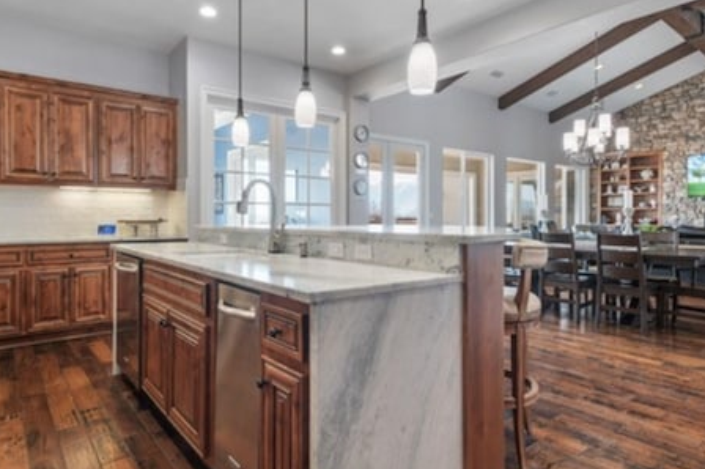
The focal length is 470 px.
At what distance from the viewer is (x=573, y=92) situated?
29.8 ft

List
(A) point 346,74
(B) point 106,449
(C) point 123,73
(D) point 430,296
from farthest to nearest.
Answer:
(A) point 346,74, (C) point 123,73, (B) point 106,449, (D) point 430,296

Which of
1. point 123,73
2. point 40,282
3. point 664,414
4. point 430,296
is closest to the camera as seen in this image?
point 430,296

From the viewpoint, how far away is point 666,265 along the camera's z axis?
494 centimetres

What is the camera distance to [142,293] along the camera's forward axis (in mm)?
2774

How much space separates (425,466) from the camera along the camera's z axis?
166cm

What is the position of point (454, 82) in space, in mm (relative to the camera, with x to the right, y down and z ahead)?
(1558, -2353, 7185)

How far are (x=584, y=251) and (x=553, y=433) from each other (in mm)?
2983

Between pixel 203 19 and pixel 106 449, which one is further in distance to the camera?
pixel 203 19

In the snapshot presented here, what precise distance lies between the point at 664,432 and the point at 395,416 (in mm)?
1874

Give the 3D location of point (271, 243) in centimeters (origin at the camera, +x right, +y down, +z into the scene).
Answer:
(-48, 5, 274)

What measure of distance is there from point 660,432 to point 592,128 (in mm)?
4084

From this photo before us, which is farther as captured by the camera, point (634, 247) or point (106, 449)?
point (634, 247)

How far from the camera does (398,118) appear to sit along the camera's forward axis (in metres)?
7.02

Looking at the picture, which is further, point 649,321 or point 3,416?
point 649,321

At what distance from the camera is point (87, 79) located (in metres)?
4.59

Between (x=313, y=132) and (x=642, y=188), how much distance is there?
8532 mm

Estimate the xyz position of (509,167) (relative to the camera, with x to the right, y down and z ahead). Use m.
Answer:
(3.09, -1.34, 9.34)

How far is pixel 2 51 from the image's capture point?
413cm

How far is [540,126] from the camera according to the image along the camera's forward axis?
9.69 metres

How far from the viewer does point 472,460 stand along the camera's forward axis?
5.95 feet

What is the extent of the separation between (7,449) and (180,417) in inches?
35.7

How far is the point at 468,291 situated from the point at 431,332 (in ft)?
0.71
